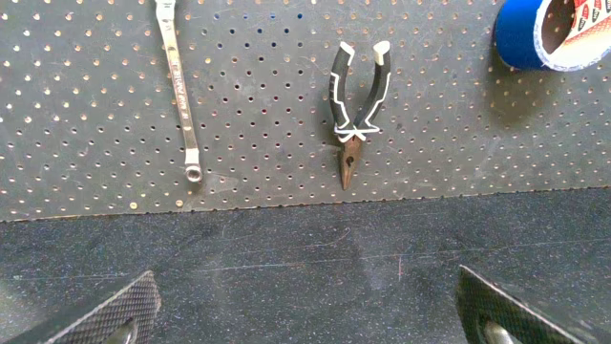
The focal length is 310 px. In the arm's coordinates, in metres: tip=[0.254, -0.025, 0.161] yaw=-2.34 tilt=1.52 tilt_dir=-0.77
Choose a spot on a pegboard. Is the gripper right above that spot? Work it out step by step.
Pegboard: at (497, 129)
Spot straight below the gripper: below the picture
Gap right in the picture ≈ 0.217 m
Gap up in the picture ≈ 0.289 m
Picture right, in the arm's axes = (cos(yaw), sin(yaw)) = (cos(-2.34), sin(-2.34)) = (-0.696, -0.718)
Picture up, in the arm's axes = (-sin(yaw), cos(yaw)) = (0.718, -0.696)
Move = gap right × picture right + gap up × picture up = 0.217 × (-0.696, -0.718) + 0.289 × (0.718, -0.696) = (0.056, -0.357) m
Target = tip + move = (0.254, -0.025) + (0.056, -0.357) = (0.310, -0.382) m
Distance to move = √(0.056² + (-0.357)²) = 0.361 m
Lined up (within 0.02 m)? 0.361 ≥ 0.02, so no
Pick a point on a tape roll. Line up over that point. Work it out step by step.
Tape roll: at (552, 32)
Spot straight below the gripper: below the picture
Gap right in the picture ≈ 0.237 m
Gap up in the picture ≈ 0.292 m
Picture right, in the arm's axes = (cos(yaw), sin(yaw)) = (cos(-2.34), sin(-2.34)) = (-0.696, -0.718)
Picture up, in the arm's axes = (-sin(yaw), cos(yaw)) = (0.718, -0.696)
Move = gap right × picture right + gap up × picture up = 0.237 × (-0.696, -0.718) + 0.292 × (0.718, -0.696) = (0.045, -0.373) m
Target = tip + move = (0.254, -0.025) + (0.045, -0.373) = (0.299, -0.398) m
Distance to move = √(0.045² + (-0.373)²) = 0.376 m
Lined up before moving (within 0.02 m)? 0.376 ≥ 0.02, so no
